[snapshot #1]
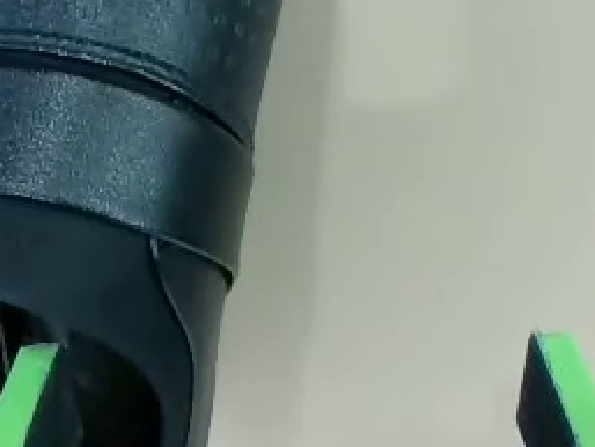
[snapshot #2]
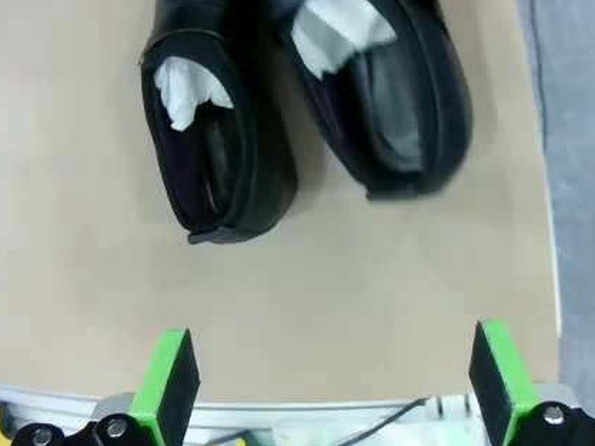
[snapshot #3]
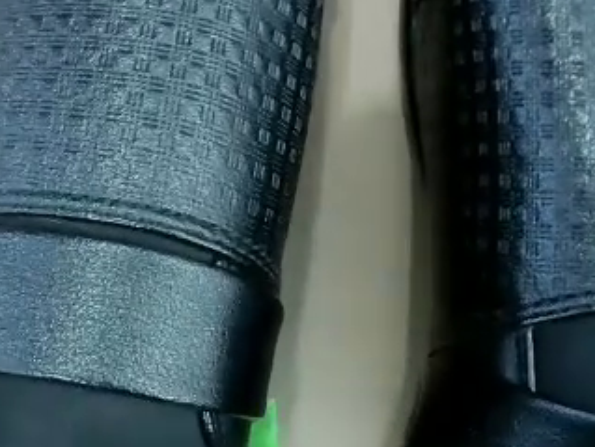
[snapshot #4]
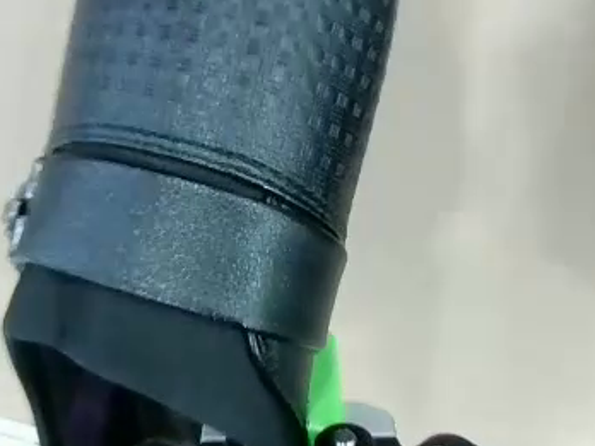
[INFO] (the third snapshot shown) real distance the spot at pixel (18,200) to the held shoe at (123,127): 2 cm
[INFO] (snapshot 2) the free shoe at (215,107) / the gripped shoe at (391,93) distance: 12 cm
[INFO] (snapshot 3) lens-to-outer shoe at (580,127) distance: 12 cm
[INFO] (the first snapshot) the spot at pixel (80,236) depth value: 14 cm
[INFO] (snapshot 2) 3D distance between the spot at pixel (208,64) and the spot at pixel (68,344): 35 cm
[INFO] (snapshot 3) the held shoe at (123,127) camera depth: 10 cm
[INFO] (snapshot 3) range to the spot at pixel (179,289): 10 cm
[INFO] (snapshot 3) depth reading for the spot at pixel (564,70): 12 cm
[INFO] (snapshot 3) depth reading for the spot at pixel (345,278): 19 cm
